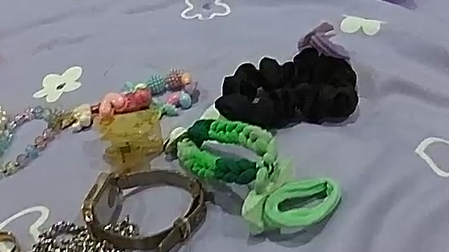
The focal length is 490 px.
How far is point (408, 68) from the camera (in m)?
0.30
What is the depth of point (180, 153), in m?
0.28
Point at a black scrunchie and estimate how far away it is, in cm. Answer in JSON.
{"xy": [315, 87], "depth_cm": 29.1}
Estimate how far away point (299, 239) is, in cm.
22.4
